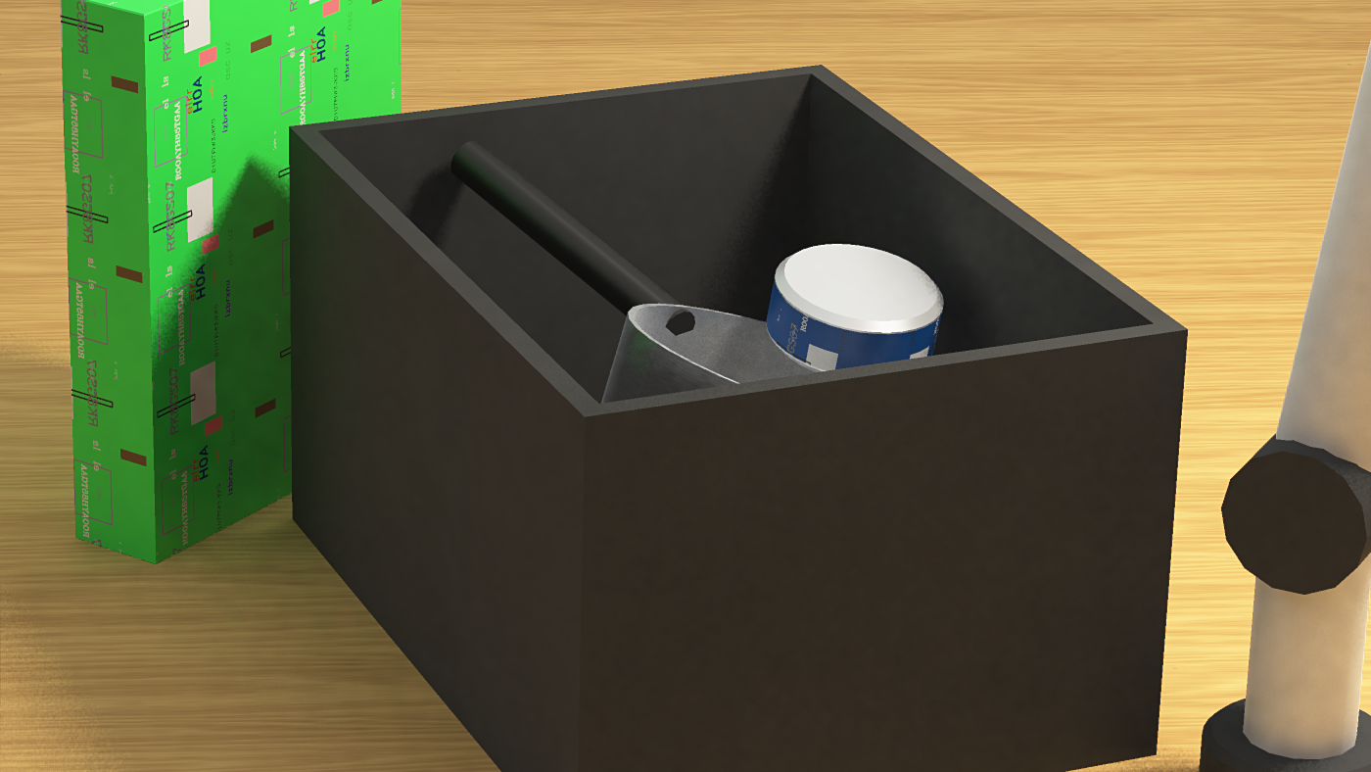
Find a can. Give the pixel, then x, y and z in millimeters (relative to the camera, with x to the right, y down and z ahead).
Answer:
[852, 308], at (82, -38, 2208)

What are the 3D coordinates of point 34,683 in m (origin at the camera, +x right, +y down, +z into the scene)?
(-0.318, 0.145, 2.198)

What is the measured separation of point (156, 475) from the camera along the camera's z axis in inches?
90.85

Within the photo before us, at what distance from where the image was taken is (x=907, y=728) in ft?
6.869

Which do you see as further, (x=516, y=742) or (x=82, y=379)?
(x=82, y=379)

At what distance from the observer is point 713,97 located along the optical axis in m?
2.378

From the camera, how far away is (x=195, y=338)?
7.573 ft

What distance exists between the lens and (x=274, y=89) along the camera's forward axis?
2.315 meters

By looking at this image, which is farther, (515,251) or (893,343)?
(515,251)

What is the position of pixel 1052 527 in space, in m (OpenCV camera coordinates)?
(0.170, 0.065, 2.084)

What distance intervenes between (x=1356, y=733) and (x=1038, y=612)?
16.0 cm

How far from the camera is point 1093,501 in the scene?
82.21 inches

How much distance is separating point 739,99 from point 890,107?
25.35 inches

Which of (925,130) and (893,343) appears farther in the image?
(925,130)

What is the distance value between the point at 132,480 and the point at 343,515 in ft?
0.367

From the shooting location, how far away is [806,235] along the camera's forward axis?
2431mm

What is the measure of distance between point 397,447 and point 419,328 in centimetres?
8.1

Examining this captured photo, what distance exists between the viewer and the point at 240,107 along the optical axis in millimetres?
2294
